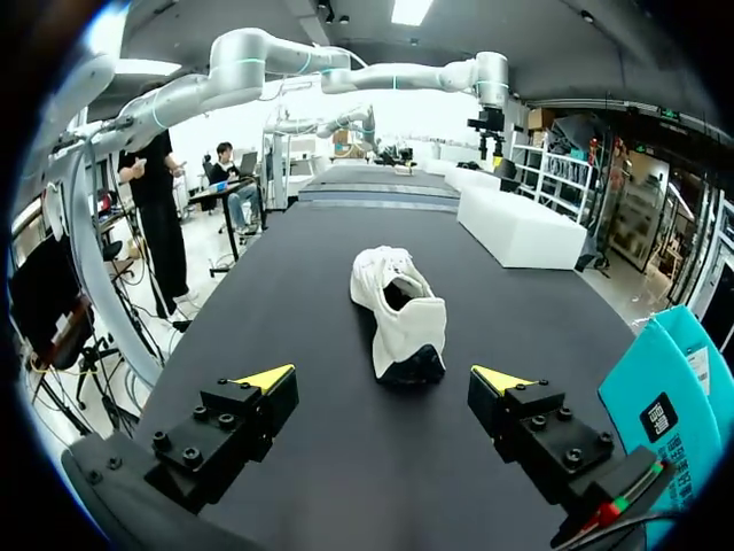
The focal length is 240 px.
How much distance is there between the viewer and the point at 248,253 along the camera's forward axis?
1.863 ft

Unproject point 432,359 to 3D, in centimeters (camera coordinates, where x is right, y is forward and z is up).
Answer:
(5.3, 24.9, -8.4)

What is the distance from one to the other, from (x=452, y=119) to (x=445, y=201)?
369.7 centimetres

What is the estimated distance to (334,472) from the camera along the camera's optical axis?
0.598ft

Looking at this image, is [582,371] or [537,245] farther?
[537,245]

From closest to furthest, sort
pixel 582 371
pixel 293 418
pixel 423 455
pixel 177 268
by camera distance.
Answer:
pixel 423 455
pixel 293 418
pixel 582 371
pixel 177 268

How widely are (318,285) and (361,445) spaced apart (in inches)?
12.53

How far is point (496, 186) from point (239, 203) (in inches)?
102.16

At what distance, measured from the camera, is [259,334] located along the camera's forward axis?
0.334 m

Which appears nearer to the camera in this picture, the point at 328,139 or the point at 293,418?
the point at 293,418

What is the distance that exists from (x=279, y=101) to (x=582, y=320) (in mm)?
2354

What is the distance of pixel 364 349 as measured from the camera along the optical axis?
0.331 m

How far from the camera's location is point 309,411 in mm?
241

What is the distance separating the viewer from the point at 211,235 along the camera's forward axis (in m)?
2.650

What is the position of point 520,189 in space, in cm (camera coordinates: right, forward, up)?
(286.2, 423.0, 194.8)

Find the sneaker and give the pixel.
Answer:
(398, 309)

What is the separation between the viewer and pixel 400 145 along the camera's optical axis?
3.636 metres

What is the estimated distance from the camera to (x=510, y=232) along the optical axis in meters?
0.529
